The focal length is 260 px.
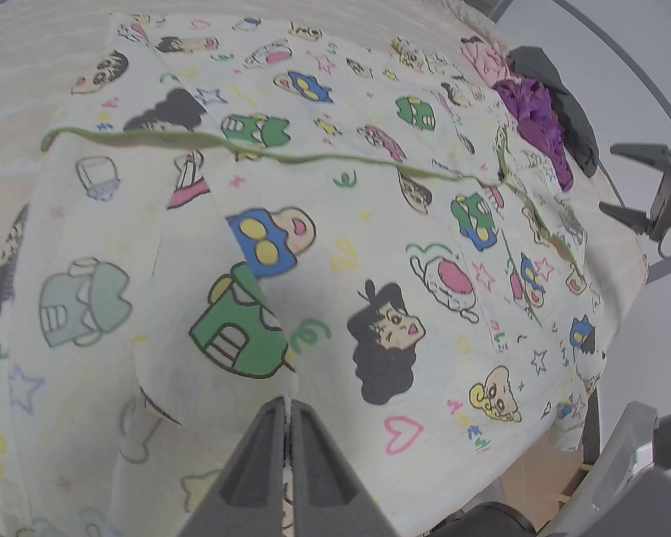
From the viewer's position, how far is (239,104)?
0.17 m

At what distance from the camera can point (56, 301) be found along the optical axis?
0.08 metres

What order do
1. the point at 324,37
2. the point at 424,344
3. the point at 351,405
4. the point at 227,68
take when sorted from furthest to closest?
the point at 324,37 → the point at 227,68 → the point at 424,344 → the point at 351,405

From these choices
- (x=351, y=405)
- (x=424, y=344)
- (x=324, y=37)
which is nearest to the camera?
(x=351, y=405)

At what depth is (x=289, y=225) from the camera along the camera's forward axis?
0.468 ft

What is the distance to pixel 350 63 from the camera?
246 millimetres

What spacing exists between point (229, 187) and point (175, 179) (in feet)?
0.11

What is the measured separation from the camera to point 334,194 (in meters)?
0.16

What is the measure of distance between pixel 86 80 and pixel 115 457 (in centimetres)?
23.2

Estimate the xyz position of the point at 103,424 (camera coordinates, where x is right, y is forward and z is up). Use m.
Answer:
(-0.092, 0.071, -0.066)

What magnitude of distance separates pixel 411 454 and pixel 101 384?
15.0cm

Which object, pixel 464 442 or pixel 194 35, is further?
pixel 194 35

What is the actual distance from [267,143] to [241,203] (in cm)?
5.1

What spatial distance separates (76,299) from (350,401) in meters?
0.14

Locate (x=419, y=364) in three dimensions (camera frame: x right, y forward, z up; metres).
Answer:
(0.048, 0.142, -0.053)

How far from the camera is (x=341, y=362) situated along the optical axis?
0.412ft

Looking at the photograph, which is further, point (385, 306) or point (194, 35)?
point (194, 35)

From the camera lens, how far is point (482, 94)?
358mm

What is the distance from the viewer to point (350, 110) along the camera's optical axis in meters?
0.21

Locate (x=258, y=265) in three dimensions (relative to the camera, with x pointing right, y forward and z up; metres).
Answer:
(-0.039, 0.129, 0.002)

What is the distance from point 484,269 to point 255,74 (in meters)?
0.25

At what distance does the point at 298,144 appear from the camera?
162 millimetres

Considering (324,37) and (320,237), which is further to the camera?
(324,37)
